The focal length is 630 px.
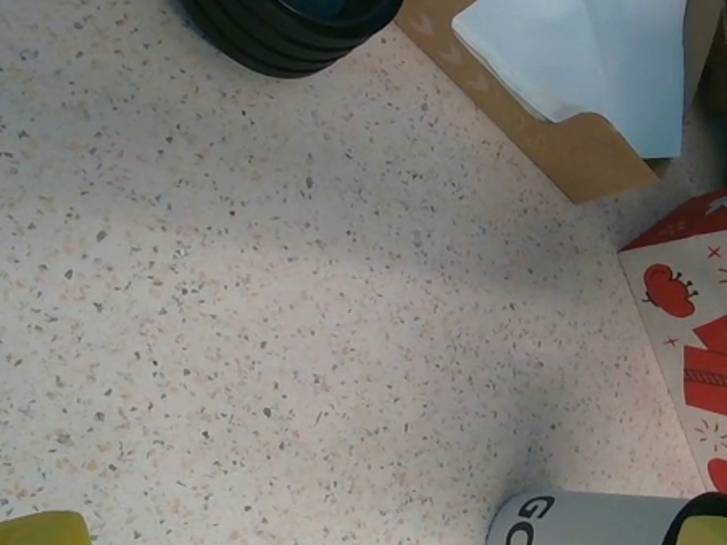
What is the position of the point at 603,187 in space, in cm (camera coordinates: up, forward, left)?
(4.9, 36.8, -14.0)

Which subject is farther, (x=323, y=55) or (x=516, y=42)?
(x=516, y=42)

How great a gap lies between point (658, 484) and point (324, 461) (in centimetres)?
25.1

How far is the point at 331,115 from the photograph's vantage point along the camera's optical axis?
304 millimetres

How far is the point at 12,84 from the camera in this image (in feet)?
0.76

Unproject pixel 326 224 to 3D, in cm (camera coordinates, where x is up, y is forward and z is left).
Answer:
(2.2, 29.4, 1.7)

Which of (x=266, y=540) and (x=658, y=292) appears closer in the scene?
(x=266, y=540)

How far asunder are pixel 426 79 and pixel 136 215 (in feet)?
0.57

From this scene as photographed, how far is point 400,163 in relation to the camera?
1.058 feet

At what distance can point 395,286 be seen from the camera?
31.0cm

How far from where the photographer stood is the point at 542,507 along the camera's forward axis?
0.987 ft

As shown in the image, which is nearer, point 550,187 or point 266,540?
point 266,540

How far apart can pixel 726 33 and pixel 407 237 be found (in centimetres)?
30.1

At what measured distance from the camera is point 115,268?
24.1 cm

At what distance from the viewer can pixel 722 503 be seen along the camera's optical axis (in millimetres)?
240

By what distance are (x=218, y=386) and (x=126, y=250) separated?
64 millimetres

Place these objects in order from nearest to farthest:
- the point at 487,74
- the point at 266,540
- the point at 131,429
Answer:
1. the point at 131,429
2. the point at 266,540
3. the point at 487,74

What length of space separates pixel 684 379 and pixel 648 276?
75 mm

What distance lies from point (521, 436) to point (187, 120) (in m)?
0.23

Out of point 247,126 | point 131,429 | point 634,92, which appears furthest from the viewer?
point 634,92

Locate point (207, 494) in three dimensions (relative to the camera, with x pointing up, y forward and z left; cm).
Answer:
(-8.9, 24.6, 6.3)

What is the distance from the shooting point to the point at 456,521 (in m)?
0.31

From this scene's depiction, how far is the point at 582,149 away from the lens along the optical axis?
0.35 meters
